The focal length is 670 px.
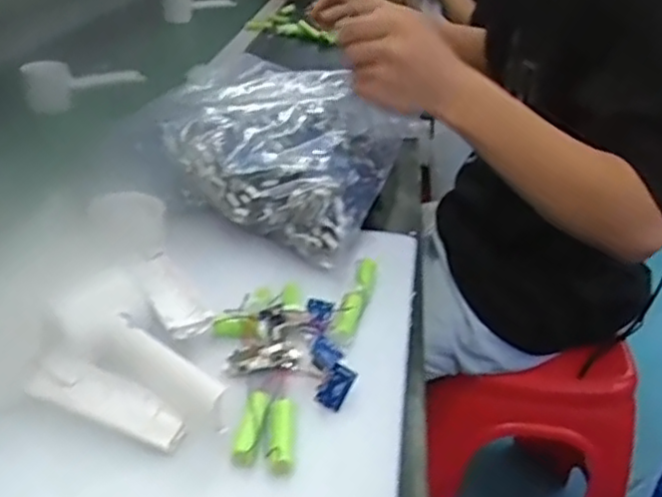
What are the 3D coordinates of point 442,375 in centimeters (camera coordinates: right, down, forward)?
(15.2, 17.4, 91.9)

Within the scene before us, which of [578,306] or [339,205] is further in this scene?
[578,306]

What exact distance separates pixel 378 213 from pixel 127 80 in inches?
17.01

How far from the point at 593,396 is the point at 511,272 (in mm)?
249

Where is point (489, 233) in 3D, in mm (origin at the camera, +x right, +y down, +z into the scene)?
(193, -19, 824)

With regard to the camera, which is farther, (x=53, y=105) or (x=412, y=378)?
(x=53, y=105)

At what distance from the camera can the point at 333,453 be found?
410 mm

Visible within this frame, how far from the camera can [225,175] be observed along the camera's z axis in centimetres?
56.3

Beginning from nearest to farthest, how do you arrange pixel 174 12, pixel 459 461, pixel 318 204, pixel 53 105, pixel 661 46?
1. pixel 318 204
2. pixel 661 46
3. pixel 53 105
4. pixel 459 461
5. pixel 174 12

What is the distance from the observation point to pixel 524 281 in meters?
0.848

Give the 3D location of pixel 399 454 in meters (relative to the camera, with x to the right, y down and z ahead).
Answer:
(0.042, 0.125, 0.410)

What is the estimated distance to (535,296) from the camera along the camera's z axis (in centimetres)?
85.9

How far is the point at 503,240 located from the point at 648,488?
0.830m

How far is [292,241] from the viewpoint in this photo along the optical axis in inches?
22.66

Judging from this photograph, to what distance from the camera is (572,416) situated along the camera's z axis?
969mm

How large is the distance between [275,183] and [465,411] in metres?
0.543

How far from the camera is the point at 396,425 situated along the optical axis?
42.6 cm

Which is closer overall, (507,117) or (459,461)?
(507,117)

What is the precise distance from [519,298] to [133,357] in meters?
0.578

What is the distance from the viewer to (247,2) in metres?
1.536

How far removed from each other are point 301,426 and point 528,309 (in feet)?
1.716

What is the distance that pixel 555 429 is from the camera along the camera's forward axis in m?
0.980

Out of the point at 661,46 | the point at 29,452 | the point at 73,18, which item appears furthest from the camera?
the point at 73,18
